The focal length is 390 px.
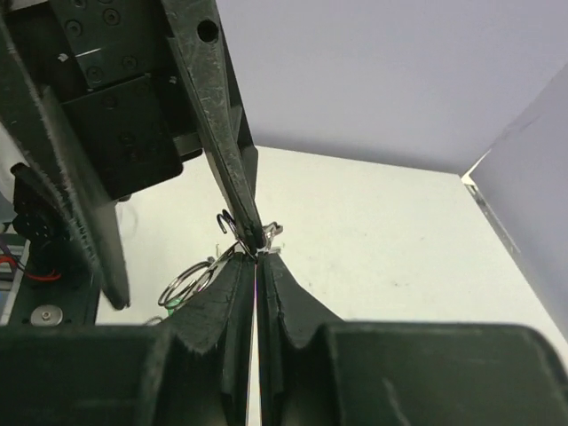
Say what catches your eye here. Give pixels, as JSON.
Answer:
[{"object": "hanging rings", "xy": [185, 280]}]

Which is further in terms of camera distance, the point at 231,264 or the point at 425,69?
the point at 425,69

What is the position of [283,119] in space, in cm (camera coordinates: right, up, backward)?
(-0.1, 17.0, -70.0)

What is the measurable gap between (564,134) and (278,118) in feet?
1.67

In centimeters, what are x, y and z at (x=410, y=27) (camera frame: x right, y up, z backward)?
(19.6, 28.8, -60.4)

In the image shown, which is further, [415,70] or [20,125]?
[415,70]

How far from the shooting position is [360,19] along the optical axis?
58.1cm

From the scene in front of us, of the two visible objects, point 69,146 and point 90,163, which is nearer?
point 69,146

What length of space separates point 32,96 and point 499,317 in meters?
0.69

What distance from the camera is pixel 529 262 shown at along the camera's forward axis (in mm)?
751

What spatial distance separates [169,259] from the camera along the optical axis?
1.607 ft

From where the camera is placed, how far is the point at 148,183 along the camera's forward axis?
0.602ft

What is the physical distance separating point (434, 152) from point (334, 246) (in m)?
0.38

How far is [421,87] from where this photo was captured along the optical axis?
69.8 cm

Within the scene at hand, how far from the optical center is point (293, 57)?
608mm

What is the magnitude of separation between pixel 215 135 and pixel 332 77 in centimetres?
56.6

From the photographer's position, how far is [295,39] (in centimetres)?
58.6

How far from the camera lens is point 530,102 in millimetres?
767
